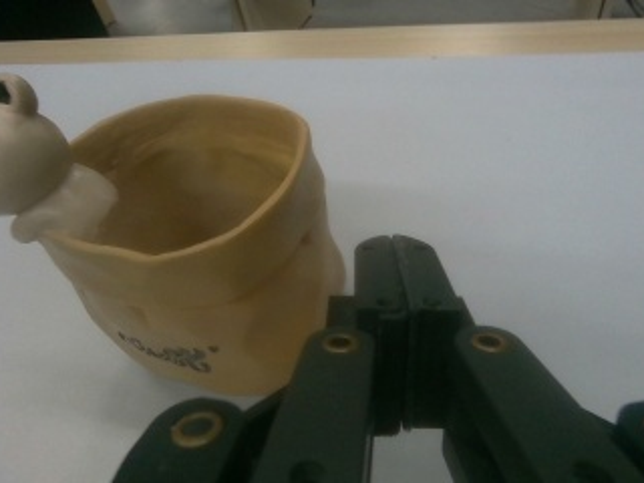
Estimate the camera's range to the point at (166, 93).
Roughly 32.6 cm.
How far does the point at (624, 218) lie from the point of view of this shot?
The depth is 17.5 cm.
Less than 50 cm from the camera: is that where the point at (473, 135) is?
yes
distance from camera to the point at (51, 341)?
Around 19.0 cm.
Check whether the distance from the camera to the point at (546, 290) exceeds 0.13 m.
yes
